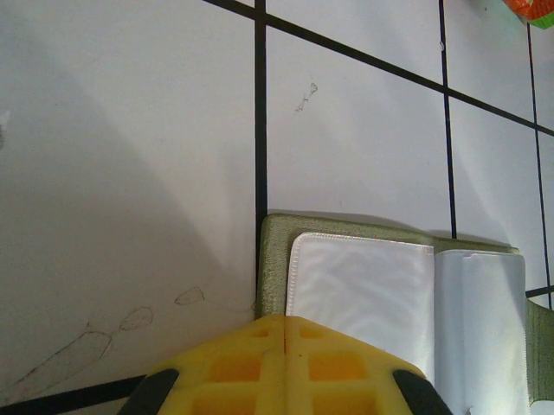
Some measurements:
Query: What distance is the open olive-green fabric card holder at (359, 290) from the camera at (centimetres)?
Result: 11.0cm
Query: Checking: how far is pixel (437, 213) from my camera right now (centimetres)?
Result: 14.5cm
Query: From the camera's point of view, which is nearer: pixel (393, 138) or pixel (217, 69)?
Result: pixel (217, 69)
Query: I'd like the distance from the camera to pixel (390, 243). Answer in centimetres.
Result: 11.9cm
Query: Is pixel (550, 236) located more distant from the camera compared to pixel (348, 374)? Answer yes or no.
Result: yes
Query: What's the depth to pixel (483, 169) (centimetres)?
Result: 17.0cm
Query: Determine the distance from pixel (348, 374) to the open olive-green fabric card holder at (359, 290). Answer in centimetres.
Result: 4.0cm
Query: What is the true 3D distance from pixel (550, 236) to pixel (483, 169) (centimetres)?
Result: 8.6cm
